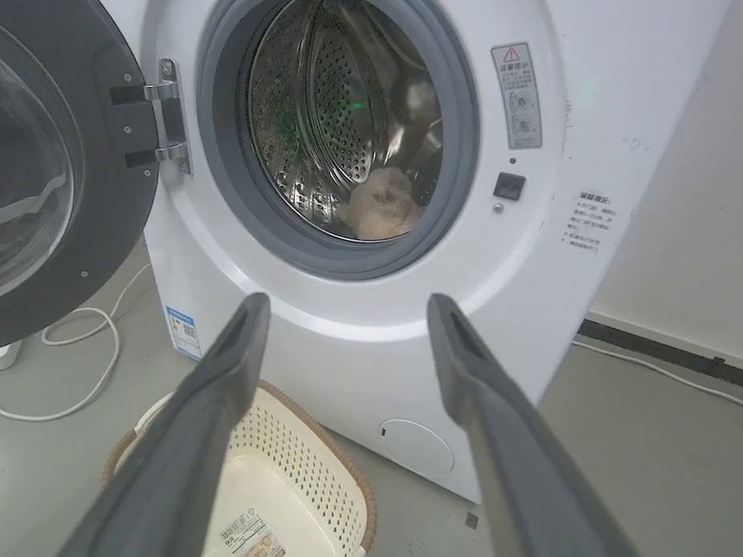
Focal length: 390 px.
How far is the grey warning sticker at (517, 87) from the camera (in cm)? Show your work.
Physical size ≈ 8.2 cm
Endpoints: (509, 44), (529, 148)
Size in pixels = √((529 − 509)² + (148 − 44)²) = 106 px
Distance = focal length × physical size ÷ size in pixels = 390 × 8.2 ÷ 106 = 30.2 cm
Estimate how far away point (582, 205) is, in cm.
31.0
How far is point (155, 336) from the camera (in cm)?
85.5
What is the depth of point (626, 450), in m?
0.68
